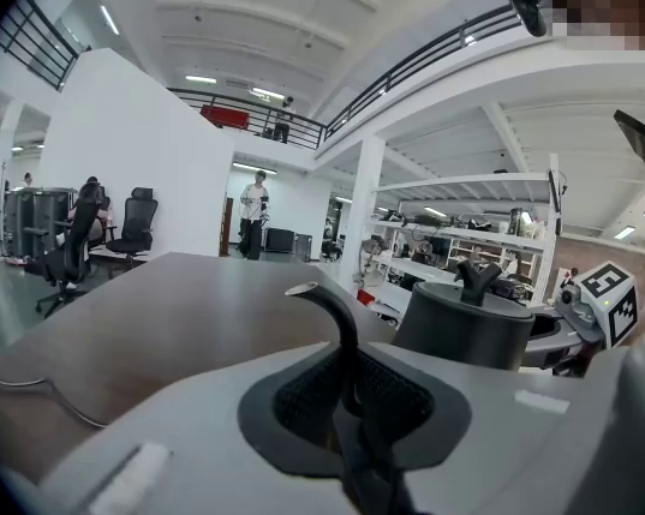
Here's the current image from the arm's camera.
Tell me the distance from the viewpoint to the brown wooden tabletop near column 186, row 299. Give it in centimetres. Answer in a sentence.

The camera is separated from the brown wooden tabletop near column 186, row 299 by 42 cm.

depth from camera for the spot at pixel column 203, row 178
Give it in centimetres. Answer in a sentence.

The spot at pixel column 203, row 178 lies at roughly 226 cm from the camera.

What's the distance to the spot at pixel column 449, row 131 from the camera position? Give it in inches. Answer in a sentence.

The spot at pixel column 449, row 131 has a depth from the camera of 69 in.

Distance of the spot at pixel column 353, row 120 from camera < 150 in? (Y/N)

Y

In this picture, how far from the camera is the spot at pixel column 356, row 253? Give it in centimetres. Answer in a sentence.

The spot at pixel column 356, row 253 appears at a camera distance of 226 cm.

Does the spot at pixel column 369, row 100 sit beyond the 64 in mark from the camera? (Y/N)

Y

